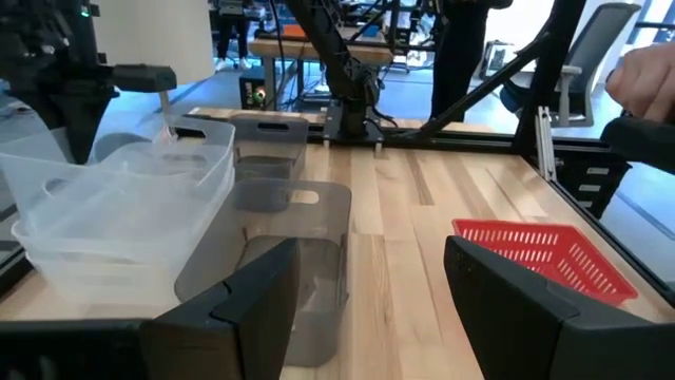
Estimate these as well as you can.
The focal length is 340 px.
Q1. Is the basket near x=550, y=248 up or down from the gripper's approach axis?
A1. It's down.

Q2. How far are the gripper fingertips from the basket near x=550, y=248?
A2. Close to 395 mm.

